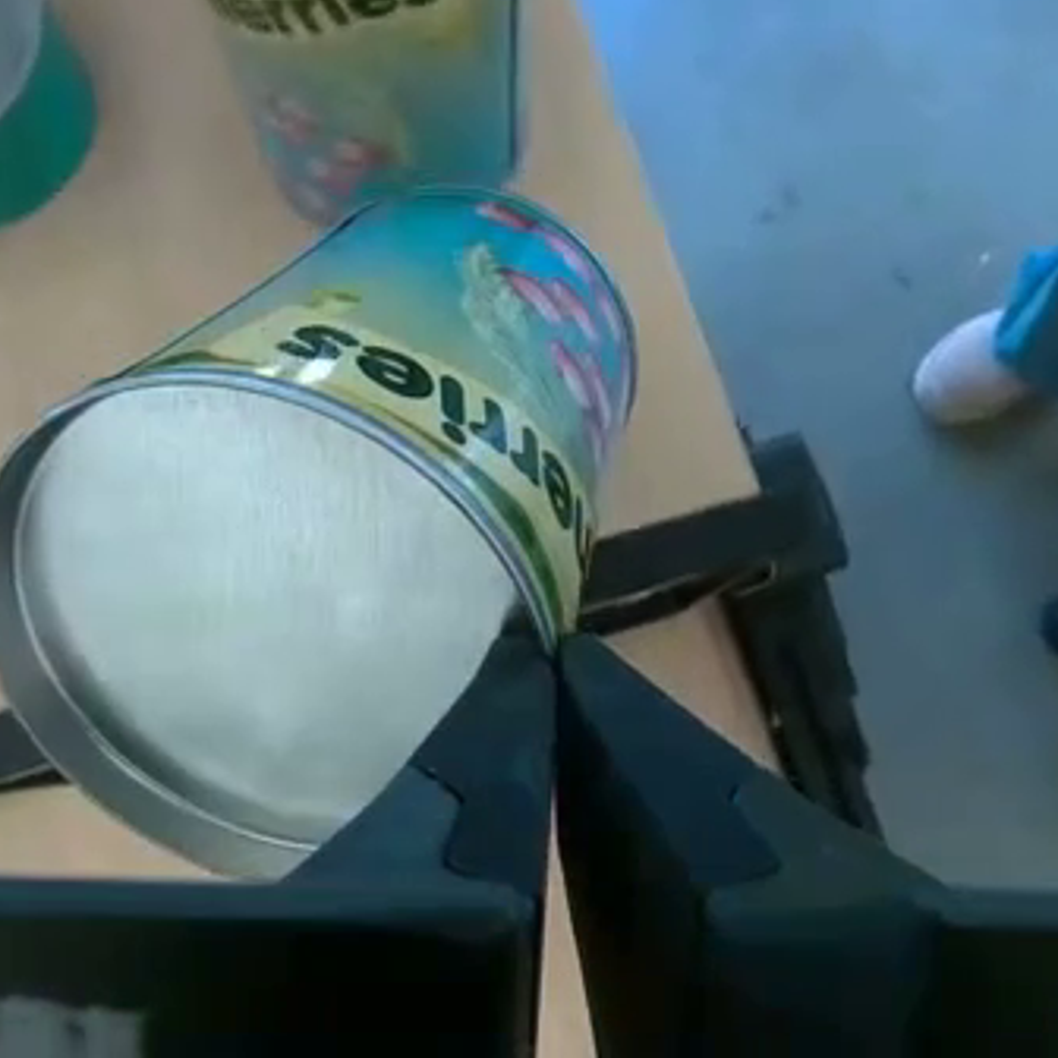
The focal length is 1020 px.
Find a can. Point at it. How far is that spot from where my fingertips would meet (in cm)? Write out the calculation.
Where the fingertips would meet: at (541, 679), depth ≈ 11.0 cm
Can: at (363, 7), depth ≈ 18.1 cm
Forward = object depth − fingertip depth = 18.1 − 11.0 = 7.1 cm
Right of the fingertips ≈ -2.5 cm
Down from the fingertips ≈ -10.7 cm
Distance = √(forward² + right² + down²) = √(7.1² + (-2.5)² + (-10.7)²) = 13.1 cm
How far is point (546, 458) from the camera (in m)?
0.12
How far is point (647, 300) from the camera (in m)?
0.24
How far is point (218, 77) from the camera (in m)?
0.26
